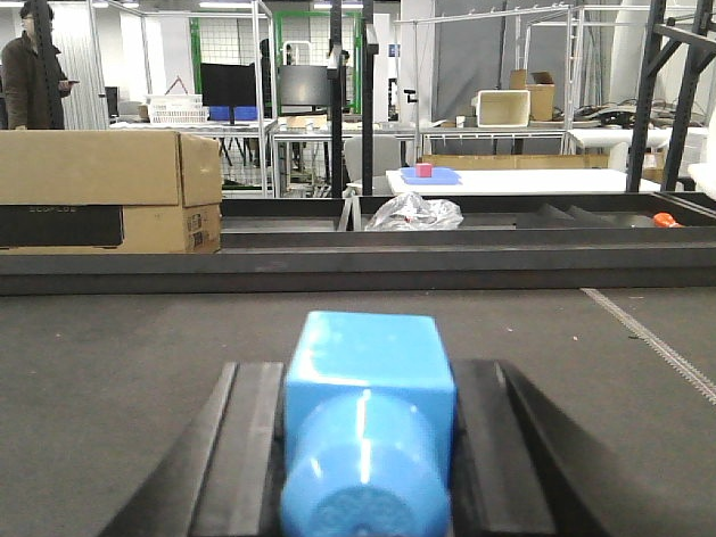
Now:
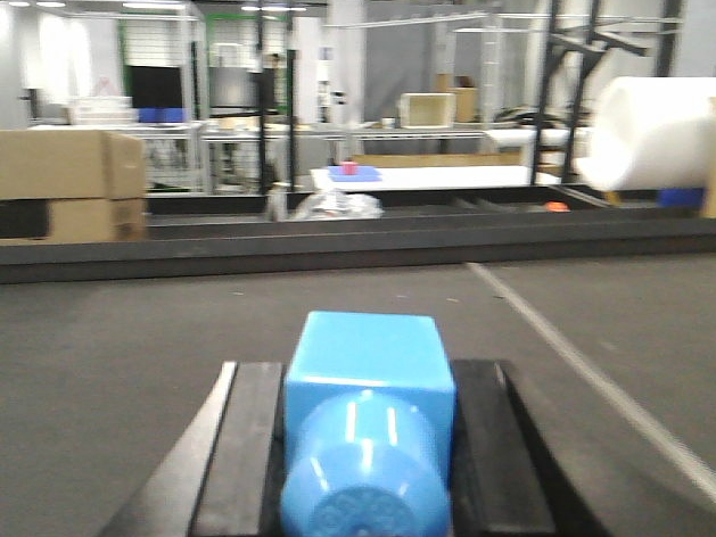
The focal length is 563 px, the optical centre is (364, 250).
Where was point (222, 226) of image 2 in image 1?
[299, 235]
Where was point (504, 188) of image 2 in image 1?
[599, 195]
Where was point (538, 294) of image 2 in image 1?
[677, 331]
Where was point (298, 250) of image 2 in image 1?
[386, 268]
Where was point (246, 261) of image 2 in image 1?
[328, 277]
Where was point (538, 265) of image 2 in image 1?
[667, 293]
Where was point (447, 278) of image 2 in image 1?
[559, 305]
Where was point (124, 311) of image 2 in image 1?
[198, 332]
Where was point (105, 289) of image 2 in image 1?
[178, 305]
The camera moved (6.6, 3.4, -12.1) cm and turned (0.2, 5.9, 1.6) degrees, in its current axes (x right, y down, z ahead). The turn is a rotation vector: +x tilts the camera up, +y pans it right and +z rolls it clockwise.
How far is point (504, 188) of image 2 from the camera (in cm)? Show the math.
Match in image 1: (599, 195)
Lens distortion: small
Without the rotation = (599, 195) rotated by (-0.2, -5.9, -1.6) degrees = (532, 193)
Disparity in x = 532 - 504 = 28 px
Pixels from centre = 532 - 364 = 168 px
Depth = (focal length * move right - pixels from centre * move ahead) / disparity = (563 * 6.6 - 168 * (-12.1)) / 28 = (3715.8 - (-2032.8)) / 28 = 5748.6 / 28 = 205.3 cm
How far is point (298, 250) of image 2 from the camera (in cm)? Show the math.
Match in image 1: (386, 268)
Lens distortion: small
Without the rotation = (386, 268) rotated by (-0.2, -5.9, -1.6) degrees = (328, 270)
Disparity in x = 328 - 298 = 30 px
Pixels from centre = 328 - 364 = -36 px
Depth = (focal length * move right - pixels from centre * move ahead) / disparity = (563 * 6.6 - (-36) * (-12.1)) / 30 = (3715.8 - 435.6) / 30 = 3280.2 / 30 = 109.3 cm
